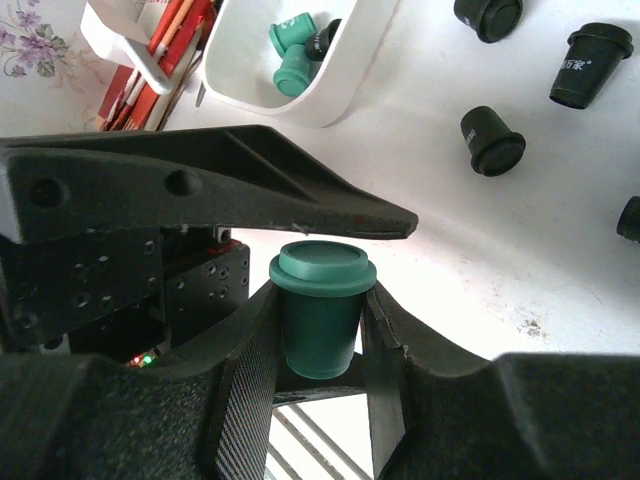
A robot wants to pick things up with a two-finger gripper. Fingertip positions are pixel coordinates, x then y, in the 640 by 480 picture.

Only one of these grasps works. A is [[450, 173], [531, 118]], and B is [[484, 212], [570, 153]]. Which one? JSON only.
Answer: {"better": "A", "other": "misses"}

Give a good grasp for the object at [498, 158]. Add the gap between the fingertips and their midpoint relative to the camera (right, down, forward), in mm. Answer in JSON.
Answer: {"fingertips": [[455, 172], [522, 117]], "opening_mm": 56, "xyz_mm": [118, -69, 280]}

